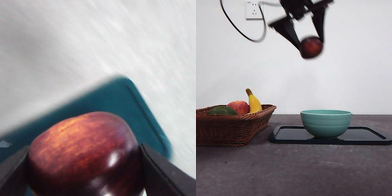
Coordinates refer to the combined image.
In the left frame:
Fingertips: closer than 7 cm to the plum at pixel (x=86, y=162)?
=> yes
